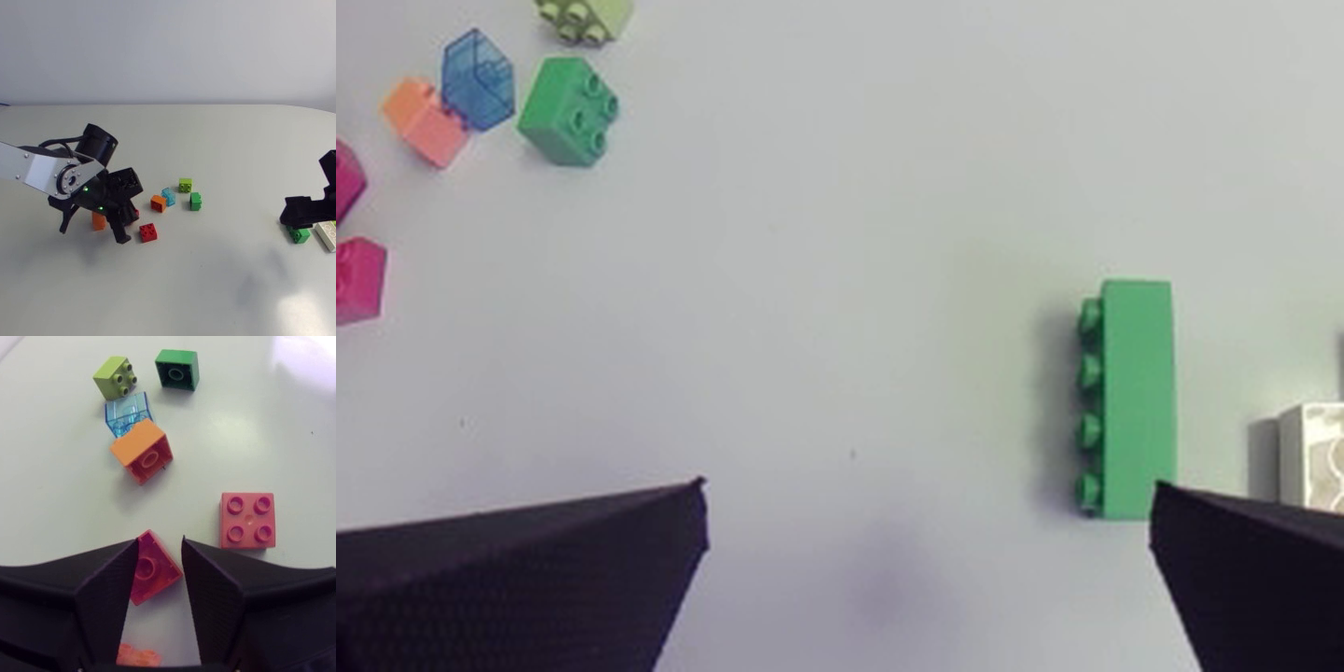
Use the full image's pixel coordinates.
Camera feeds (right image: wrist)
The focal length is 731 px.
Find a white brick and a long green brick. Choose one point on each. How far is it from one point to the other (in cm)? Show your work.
White brick: at (1339, 458), depth ≈ 18.0 cm
Long green brick: at (1138, 392), depth ≈ 18.0 cm
Gap across the image ≈ 6.5 cm
Depth gap = 18.0 − 18.0 = 0.0 cm
Total distance = √(gap across the image² + depth gap²) = √(6.5² + 0.0²) = 6.5 cm
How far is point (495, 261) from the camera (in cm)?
24.6
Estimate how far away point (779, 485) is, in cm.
21.3
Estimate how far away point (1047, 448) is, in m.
0.209
